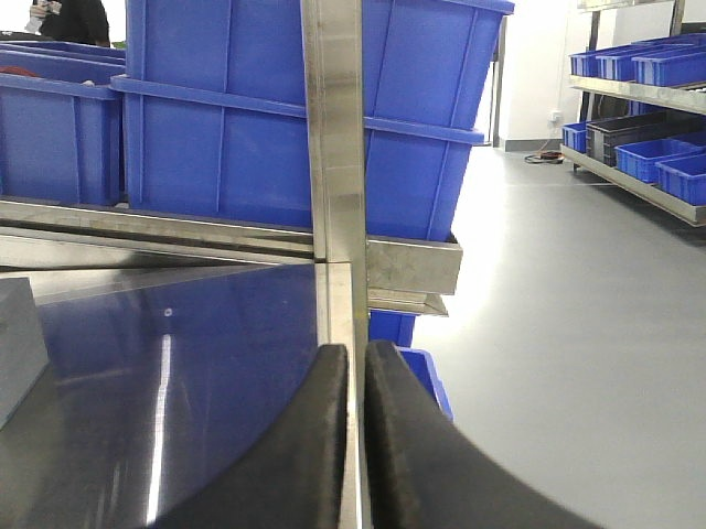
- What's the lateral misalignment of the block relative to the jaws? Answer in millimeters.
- 250 mm to the left
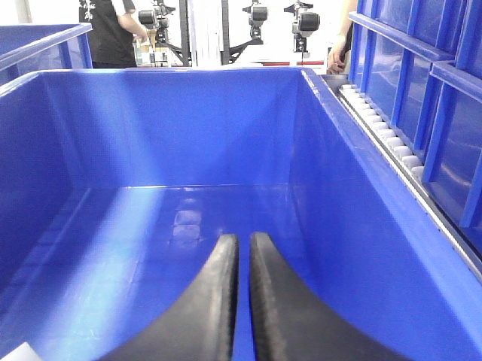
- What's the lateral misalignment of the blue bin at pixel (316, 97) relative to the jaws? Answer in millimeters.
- 79 mm to the right
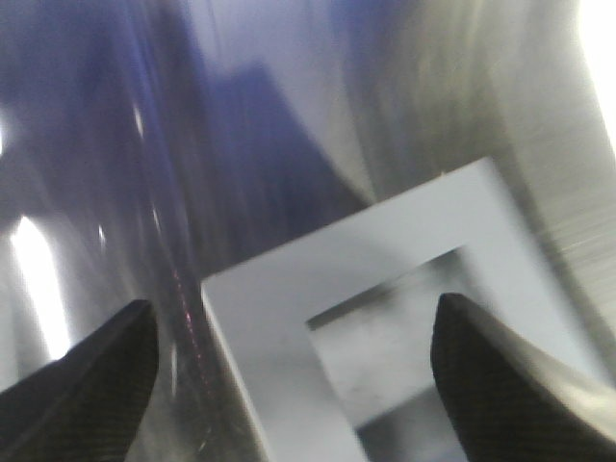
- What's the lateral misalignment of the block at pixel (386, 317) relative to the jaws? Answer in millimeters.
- 27 mm to the right
